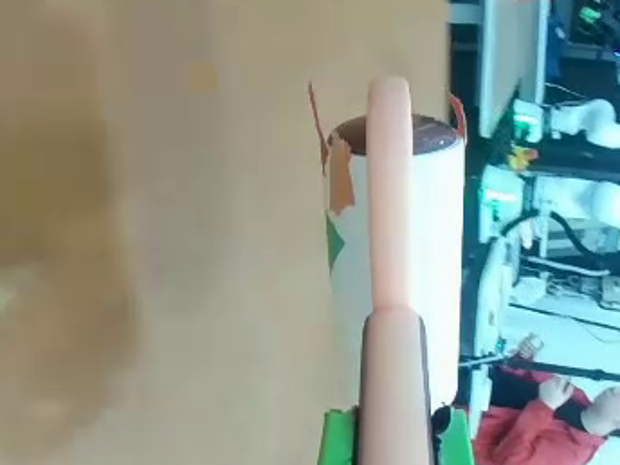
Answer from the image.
the table at [31, 101] distance from lens:
166 millimeters
pixel [94, 410] distance from lens:
204 millimeters
pixel [307, 20] distance from lens:
329 millimeters
pixel [601, 330] distance from lens:
4265 millimeters
